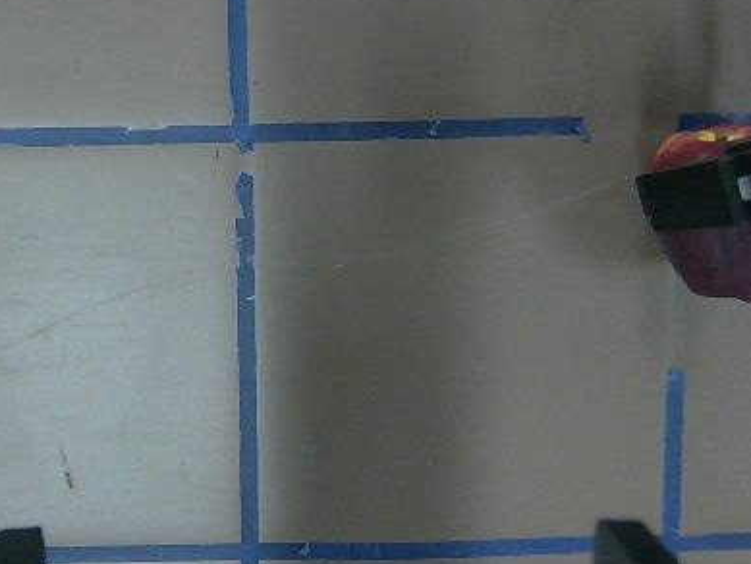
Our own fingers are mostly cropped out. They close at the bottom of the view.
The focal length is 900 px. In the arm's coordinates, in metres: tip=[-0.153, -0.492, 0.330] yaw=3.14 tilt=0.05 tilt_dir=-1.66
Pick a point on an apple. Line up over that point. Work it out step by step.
Apple: at (734, 261)
Where the gripper would land: (270, 288)
Error right in the picture ~ 0.221 m
Error up in the picture ~ 0.015 m
Picture right, in the arm's axes = (cos(yaw), sin(yaw)) = (cos(3.14), sin(3.14)) = (-1.000, 0.002)
Picture up, in the arm's axes = (-sin(yaw), cos(yaw)) = (-0.002, -1.000)
Move = error right * picture right + error up * picture up = 0.221 * (-1.000, 0.002) + 0.015 * (-0.002, -1.000) = (-0.221, -0.015) m
Target = tip + move = (-0.153, -0.492) + (-0.221, -0.015) = (-0.374, -0.507) m
Distance to move = sqrt((-0.221)**2 + (-0.015)**2) = 0.222 m
Lined up already (within 0.02 m)? 0.222 >= 0.02, so no
